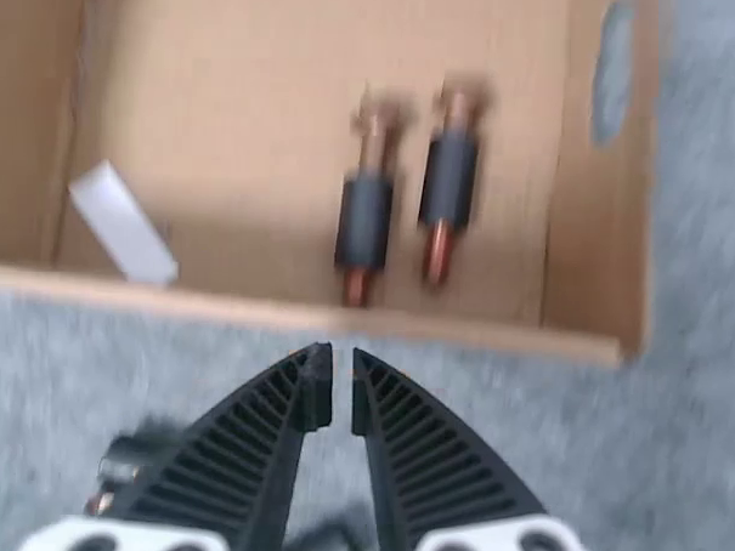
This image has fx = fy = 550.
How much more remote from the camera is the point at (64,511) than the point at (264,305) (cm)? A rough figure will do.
6 cm behind.
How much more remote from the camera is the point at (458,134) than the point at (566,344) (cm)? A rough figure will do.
6 cm behind.
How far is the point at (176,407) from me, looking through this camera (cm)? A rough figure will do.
It's about 20 cm away.
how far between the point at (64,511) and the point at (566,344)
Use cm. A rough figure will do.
approx 19 cm
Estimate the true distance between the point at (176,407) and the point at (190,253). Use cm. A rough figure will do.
Around 6 cm.
